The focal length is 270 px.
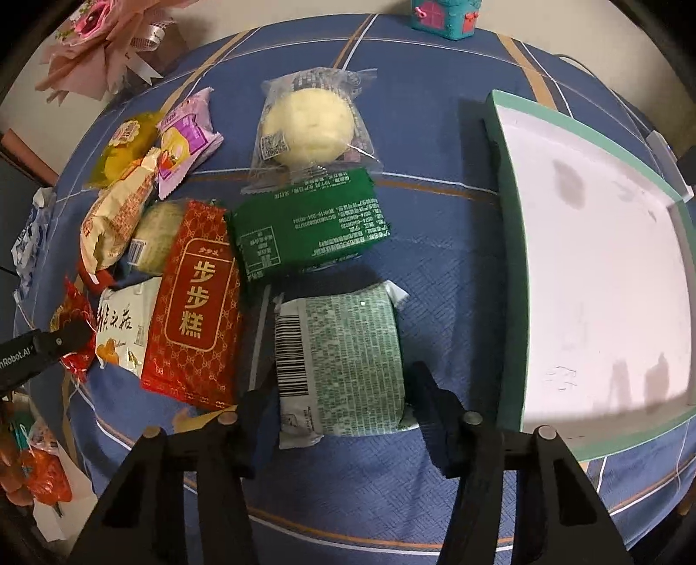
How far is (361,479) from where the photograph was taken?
11.0 centimetres

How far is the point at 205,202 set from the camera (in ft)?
0.520

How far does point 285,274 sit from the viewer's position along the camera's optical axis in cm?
11.9

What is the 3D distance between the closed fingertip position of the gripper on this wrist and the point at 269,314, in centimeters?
5.0

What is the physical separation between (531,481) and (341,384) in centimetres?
7.6

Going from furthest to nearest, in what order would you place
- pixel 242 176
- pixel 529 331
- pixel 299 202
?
pixel 242 176, pixel 299 202, pixel 529 331

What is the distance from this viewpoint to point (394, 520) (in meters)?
0.102

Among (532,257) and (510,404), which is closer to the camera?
(510,404)

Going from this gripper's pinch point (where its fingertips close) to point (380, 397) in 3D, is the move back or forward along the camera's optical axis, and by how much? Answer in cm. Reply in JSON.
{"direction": "back", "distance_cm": 3.1}

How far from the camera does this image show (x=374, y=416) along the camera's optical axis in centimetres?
9.7

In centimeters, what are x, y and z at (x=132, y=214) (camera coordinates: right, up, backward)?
(-14.5, 5.7, -13.1)

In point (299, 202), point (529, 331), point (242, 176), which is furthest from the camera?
point (242, 176)

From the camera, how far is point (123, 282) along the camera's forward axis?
0.154m

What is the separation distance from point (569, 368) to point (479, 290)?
0.075 metres

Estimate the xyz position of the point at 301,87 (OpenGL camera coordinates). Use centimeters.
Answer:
(-2.8, 13.2, -12.6)

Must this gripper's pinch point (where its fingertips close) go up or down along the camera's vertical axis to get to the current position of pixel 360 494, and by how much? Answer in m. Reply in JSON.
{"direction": "down", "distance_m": 0.062}

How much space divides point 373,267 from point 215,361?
9.5 centimetres

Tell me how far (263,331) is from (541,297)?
15.3 centimetres

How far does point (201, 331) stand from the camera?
0.124m

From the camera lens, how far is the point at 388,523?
3.99 inches

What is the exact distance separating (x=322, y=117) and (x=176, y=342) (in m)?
0.148

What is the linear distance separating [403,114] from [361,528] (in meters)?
0.264

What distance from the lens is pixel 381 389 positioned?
0.099 meters

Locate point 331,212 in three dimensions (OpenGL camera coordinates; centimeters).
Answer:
(-0.7, 3.9, -11.6)

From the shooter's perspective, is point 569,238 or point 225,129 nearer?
point 569,238

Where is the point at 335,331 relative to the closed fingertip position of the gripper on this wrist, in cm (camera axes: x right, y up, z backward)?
(-0.6, 2.3, 2.3)

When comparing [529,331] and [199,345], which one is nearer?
[529,331]
